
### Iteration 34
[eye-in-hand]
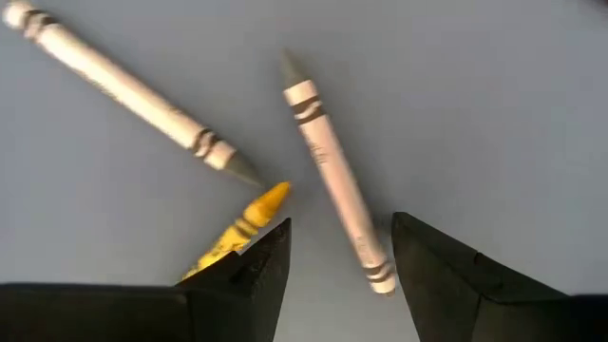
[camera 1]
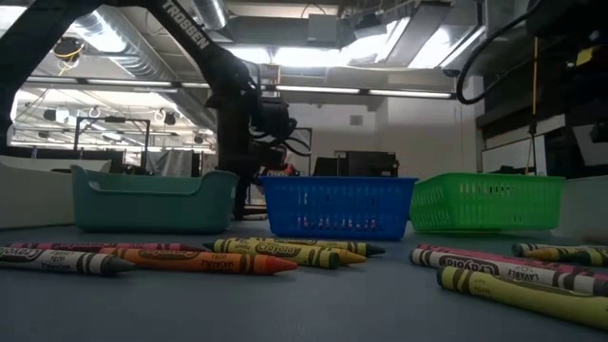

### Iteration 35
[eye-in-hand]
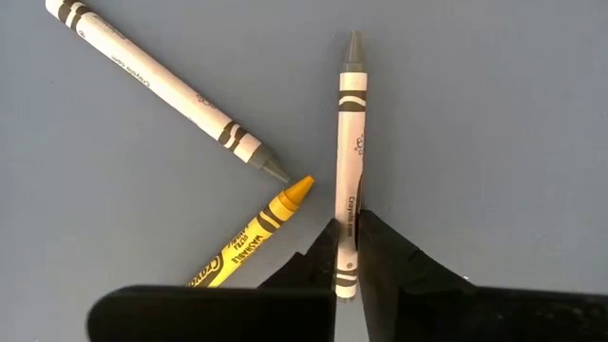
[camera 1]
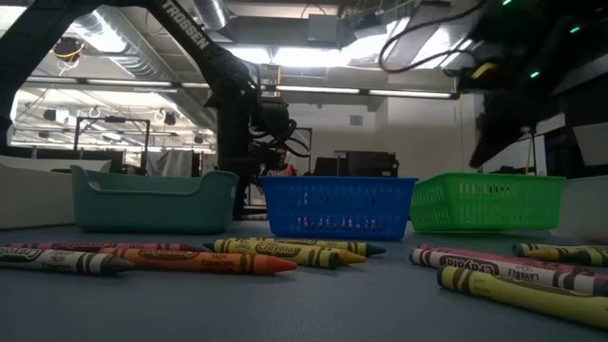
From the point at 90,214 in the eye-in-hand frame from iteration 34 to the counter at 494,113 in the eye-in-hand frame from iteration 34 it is one hundred fifty millimetres.
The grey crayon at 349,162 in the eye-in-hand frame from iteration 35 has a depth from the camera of ninety-nine millimetres.
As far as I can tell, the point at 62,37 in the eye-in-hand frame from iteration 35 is one hundred six millimetres from the camera.
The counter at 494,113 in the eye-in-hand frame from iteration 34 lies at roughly one hundred one millimetres from the camera.
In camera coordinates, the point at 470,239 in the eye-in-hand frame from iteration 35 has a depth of one hundred eleven millimetres.
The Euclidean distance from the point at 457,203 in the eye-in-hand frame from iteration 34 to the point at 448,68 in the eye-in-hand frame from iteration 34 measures forty-six millimetres.
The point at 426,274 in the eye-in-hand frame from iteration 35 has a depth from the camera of sixty-three millimetres.
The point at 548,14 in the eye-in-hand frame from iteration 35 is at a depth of ninety-two millimetres.
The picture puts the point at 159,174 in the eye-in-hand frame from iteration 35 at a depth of one hundred fifteen millimetres.
